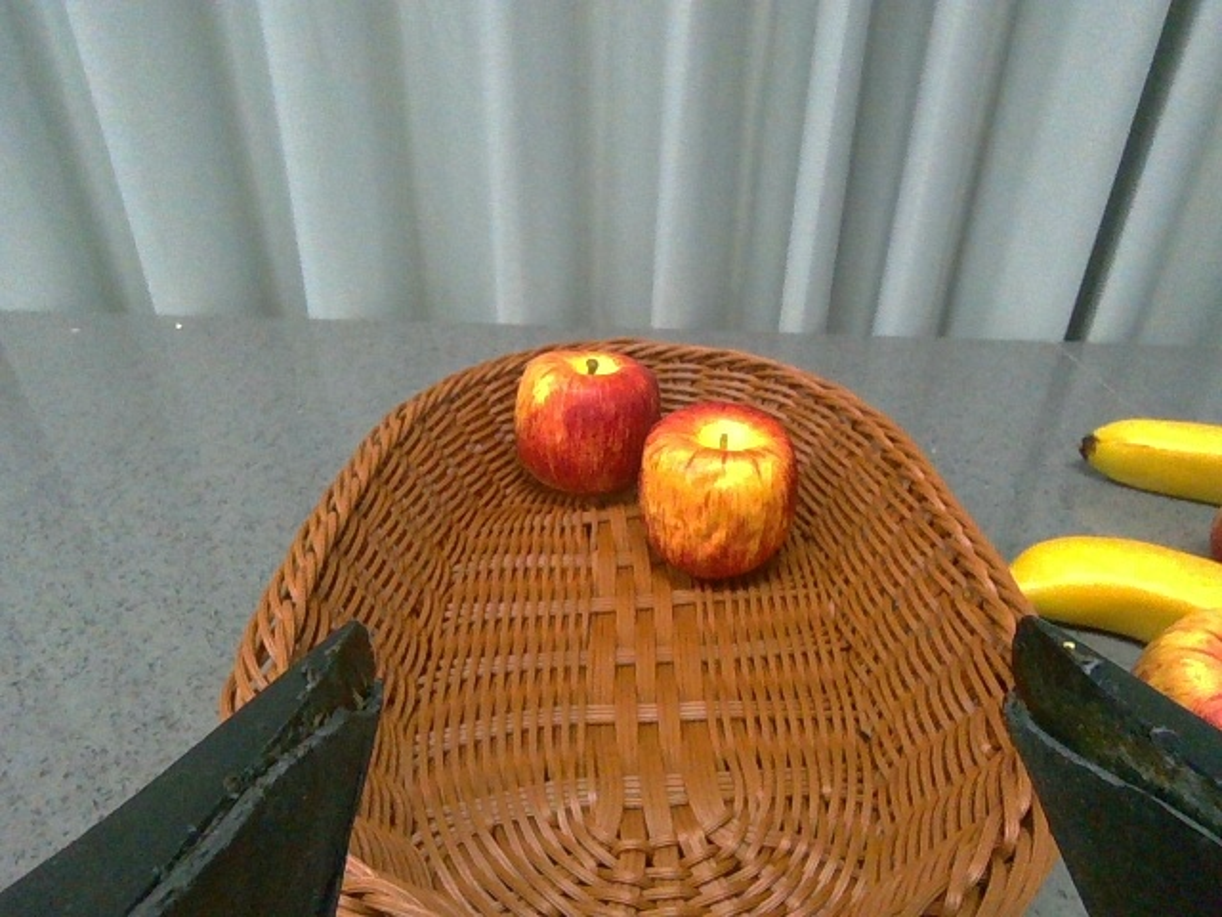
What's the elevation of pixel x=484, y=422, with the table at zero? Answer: Roughly 47 mm.
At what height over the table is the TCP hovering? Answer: Roughly 151 mm.
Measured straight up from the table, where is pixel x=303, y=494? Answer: Roughly 0 mm.
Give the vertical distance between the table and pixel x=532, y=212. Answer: Roughly 95 mm.
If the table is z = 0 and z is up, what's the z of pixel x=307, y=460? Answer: Roughly 0 mm.
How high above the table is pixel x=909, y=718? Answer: Roughly 28 mm.
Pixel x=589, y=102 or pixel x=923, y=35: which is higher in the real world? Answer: Pixel x=923, y=35.
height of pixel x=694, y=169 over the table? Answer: Roughly 130 mm.
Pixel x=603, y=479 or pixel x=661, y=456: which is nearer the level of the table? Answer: Pixel x=603, y=479.
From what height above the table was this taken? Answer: Roughly 220 mm.
